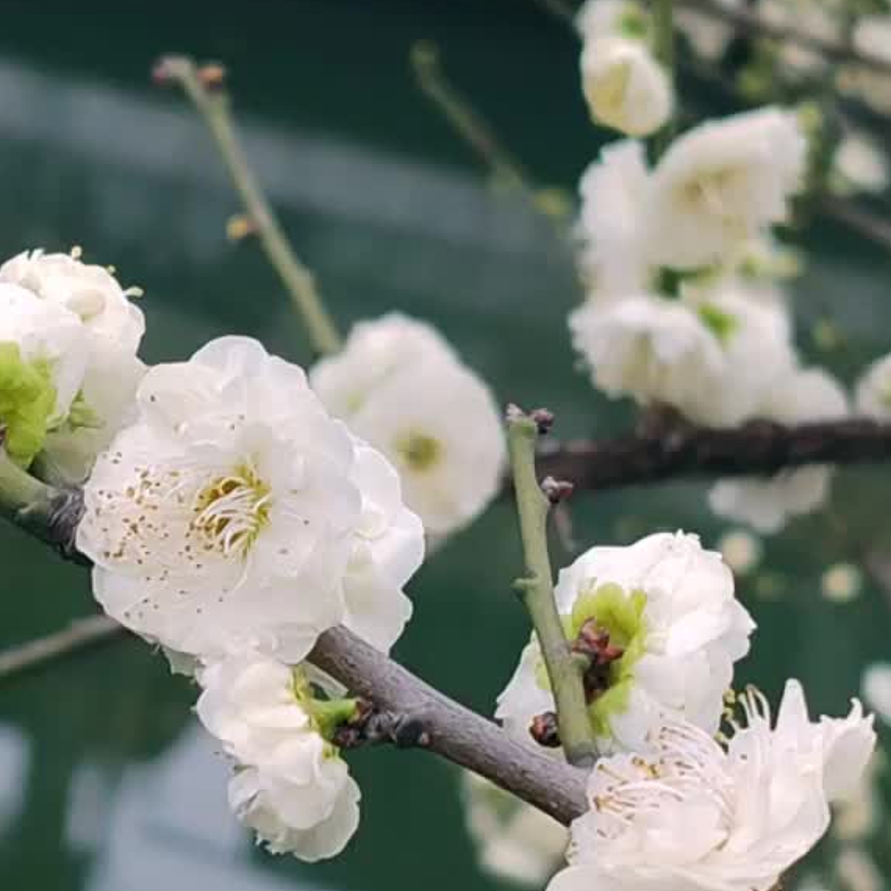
What's the distance to the blossom facing camera seen at (239, 515) from the camera position in cm? Tell me briefly.
Answer: Somewhere near 15.7cm.
What's the distance to the spot at pixel (314, 455) from the camera position in cm? Tell me briefly.
Answer: Somewhere near 15.1cm.
What's the distance to the spot at pixel (7, 382) from the camera position in cm? Tell me briefly.
Answer: Somewhere near 15.7cm.
What's the distance to the spot at pixel (132, 490) from the camera position in cm? Tell me briefly.
Answer: Somewhere near 15.5cm.
What's the distance to the spot at pixel (680, 665) from the camera position in cm? Tell me briefly.
Answer: Somewhere near 16.6cm.
